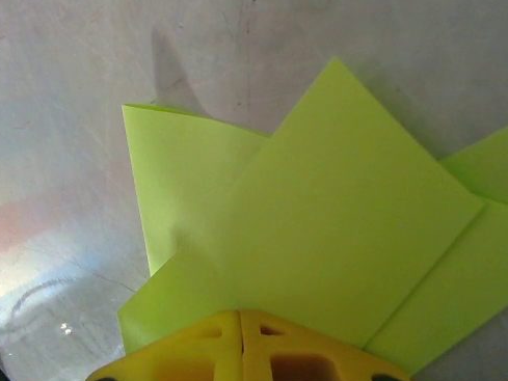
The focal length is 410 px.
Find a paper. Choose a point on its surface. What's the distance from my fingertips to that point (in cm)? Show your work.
Where the fingertips would meet: at (243, 333), depth ≈ 9.3 cm
Paper: at (342, 212), depth ≈ 6.3 cm
Forward = object depth − fingertip depth = 6.3 − 9.3 = -3.0 cm
Right of the fingertips ≈ 1.5 cm
Down from the fingertips ≈ -3.0 cm
Total distance = √(forward² + right² + down²) = √((-3.0)² + 1.5² + (-3.0)²) = 4.5 cm
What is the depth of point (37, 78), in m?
0.117
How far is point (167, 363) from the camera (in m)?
0.071
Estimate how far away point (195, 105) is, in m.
0.077
